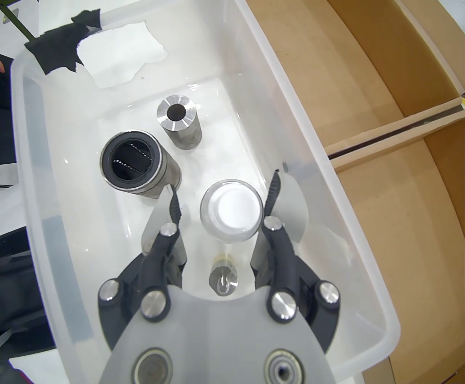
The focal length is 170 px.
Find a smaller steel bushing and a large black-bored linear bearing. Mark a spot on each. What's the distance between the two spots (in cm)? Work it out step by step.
Smaller steel bushing: at (179, 119), depth ≈ 16.8 cm
Large black-bored linear bearing: at (135, 163), depth ≈ 17.2 cm
Gap in the image plane ≈ 6.1 cm
Depth gap = 17.2 − 16.8 = 0.4 cm
Distance = √(gap in the image plane² + depth gap²) = √(6.1² + 0.4²) = 6.1 cm
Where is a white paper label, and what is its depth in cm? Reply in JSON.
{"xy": [119, 62], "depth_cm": 16.4}
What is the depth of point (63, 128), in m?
0.180
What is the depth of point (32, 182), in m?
0.119
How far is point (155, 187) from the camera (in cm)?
14.7
